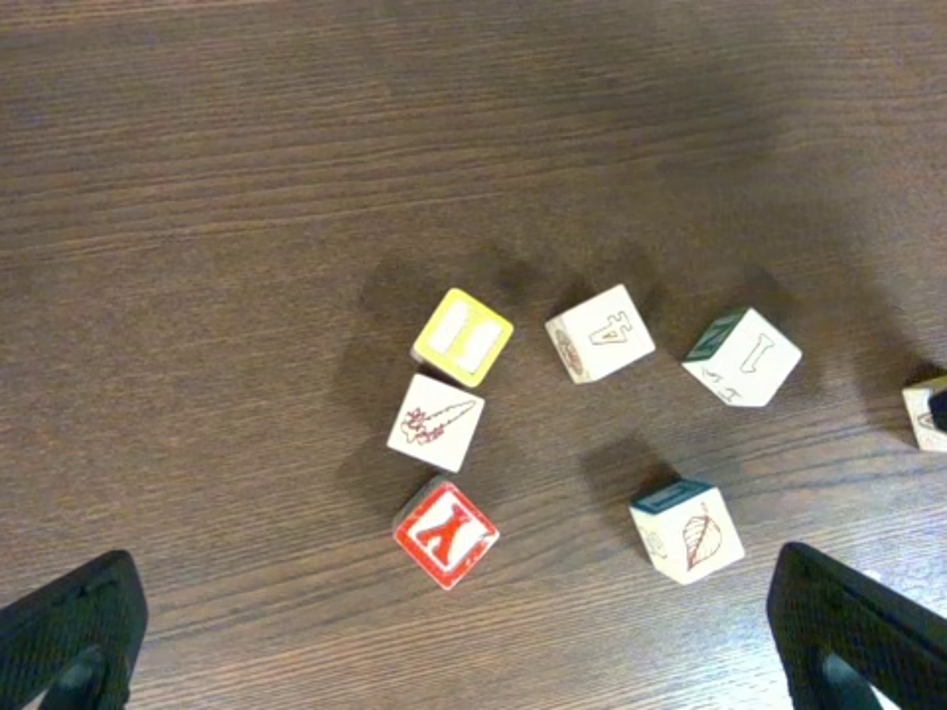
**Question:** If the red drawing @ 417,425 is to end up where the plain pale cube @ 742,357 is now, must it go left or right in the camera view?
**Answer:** Right.

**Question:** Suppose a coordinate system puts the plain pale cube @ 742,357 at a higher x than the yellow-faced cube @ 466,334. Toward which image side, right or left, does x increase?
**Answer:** Right.

